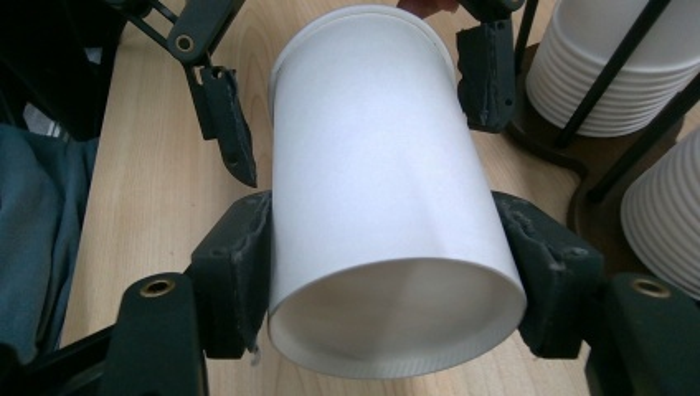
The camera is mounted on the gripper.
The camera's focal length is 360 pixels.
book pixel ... not in frame
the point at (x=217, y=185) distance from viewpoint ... 0.239 m
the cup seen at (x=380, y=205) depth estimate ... 0.069 m
